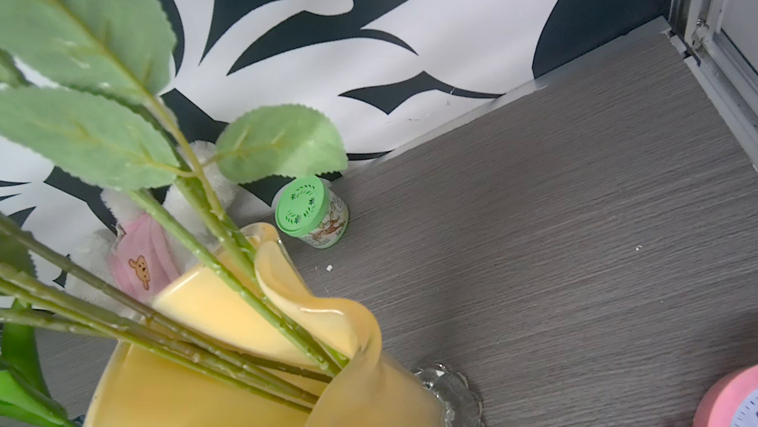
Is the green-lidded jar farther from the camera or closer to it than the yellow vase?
farther
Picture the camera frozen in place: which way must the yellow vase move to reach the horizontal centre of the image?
right
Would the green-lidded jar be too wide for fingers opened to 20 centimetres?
No.
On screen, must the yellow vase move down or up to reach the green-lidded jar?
up
